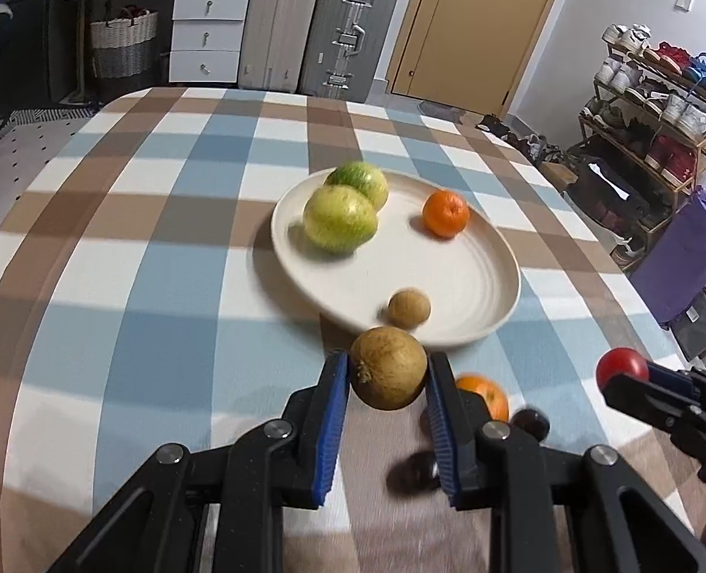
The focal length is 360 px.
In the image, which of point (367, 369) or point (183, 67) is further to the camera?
point (183, 67)

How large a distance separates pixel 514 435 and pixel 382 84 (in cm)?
234.3

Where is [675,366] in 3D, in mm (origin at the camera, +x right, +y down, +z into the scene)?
(352, 96, 271)

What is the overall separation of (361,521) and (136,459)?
4.62 inches

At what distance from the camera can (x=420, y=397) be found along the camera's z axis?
0.680 ft

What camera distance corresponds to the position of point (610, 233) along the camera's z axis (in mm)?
818

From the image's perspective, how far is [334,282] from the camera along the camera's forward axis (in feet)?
0.830

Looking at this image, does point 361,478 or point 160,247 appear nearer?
point 361,478

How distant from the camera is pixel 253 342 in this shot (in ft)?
0.690

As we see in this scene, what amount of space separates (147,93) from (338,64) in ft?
4.121

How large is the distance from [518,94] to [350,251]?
256.0 cm

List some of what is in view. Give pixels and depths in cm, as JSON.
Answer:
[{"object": "brown round fruit", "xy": [388, 376], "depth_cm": 11.1}, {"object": "shoe rack", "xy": [655, 99], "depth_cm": 90.5}, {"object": "small brown fruit", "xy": [409, 308], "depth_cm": 22.4}, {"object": "cream plate", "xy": [456, 275], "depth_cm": 28.7}]

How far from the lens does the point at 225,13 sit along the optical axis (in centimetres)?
116.6

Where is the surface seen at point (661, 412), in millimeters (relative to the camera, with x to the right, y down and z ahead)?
(138, 61, 111)

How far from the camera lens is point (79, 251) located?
0.715ft

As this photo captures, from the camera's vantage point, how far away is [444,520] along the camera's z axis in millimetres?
156

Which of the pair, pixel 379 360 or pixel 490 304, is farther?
pixel 490 304

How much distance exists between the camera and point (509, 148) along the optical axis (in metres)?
0.569
